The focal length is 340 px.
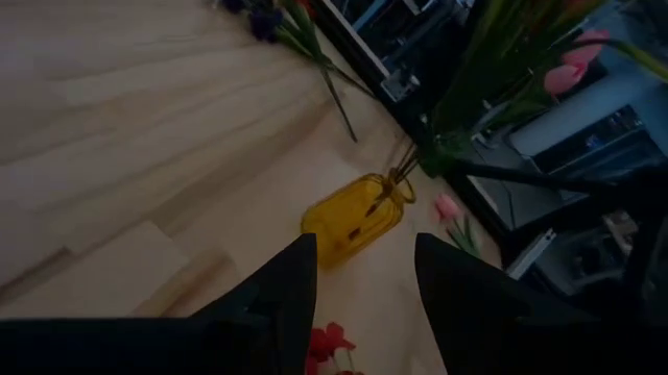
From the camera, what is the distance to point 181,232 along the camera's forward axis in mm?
251

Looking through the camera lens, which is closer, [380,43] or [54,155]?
[54,155]

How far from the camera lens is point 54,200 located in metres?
0.205

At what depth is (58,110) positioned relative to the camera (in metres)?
0.234

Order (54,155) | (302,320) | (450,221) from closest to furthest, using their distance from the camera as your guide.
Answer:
(302,320)
(54,155)
(450,221)

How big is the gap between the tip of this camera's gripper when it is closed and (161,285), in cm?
17.5

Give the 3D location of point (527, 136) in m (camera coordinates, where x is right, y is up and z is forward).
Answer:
(3.088, 0.863, 5.415)

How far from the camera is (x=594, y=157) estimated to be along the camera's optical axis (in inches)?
197.04

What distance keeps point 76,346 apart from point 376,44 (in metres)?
3.370

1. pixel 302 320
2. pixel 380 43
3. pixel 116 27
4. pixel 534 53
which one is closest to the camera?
pixel 302 320

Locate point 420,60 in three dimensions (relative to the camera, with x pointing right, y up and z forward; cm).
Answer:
(72.6, 112.3, 291.5)

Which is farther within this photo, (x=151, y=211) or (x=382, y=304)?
(x=382, y=304)

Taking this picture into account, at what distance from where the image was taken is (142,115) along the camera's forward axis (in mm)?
280

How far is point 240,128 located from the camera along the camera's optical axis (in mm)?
357

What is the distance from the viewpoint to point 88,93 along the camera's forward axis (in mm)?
256

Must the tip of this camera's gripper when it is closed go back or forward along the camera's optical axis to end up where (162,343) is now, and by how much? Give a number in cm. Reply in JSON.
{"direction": "back", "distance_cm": 7.4}

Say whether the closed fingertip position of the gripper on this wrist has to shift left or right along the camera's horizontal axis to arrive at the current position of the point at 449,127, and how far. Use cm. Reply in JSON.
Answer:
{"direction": "right", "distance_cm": 6.9}

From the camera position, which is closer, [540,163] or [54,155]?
[54,155]

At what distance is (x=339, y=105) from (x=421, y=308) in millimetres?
327

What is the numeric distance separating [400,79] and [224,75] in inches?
19.45

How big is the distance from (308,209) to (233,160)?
9.0 cm

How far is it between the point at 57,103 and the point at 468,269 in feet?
0.945

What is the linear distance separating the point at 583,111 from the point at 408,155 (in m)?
5.595

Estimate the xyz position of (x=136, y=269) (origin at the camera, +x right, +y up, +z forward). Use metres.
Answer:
(-0.129, -0.051, 0.217)

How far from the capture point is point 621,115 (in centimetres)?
473.2

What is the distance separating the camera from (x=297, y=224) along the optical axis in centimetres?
34.2

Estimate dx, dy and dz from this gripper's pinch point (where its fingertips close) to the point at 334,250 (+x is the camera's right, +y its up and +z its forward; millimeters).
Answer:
(-12, -38, 213)
